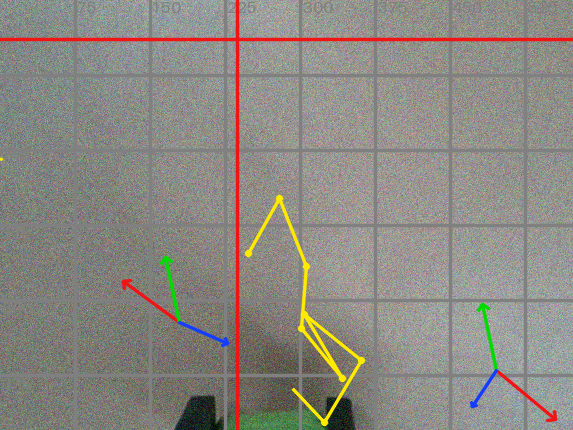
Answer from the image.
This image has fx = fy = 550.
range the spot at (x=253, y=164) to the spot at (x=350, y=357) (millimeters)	66
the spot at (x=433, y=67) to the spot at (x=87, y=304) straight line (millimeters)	128
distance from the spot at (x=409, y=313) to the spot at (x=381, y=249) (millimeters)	21
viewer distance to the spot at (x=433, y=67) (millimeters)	164
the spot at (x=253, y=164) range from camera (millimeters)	168
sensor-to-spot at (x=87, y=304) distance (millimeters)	171
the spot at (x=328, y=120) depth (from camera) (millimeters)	166
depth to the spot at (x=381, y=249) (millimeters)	165
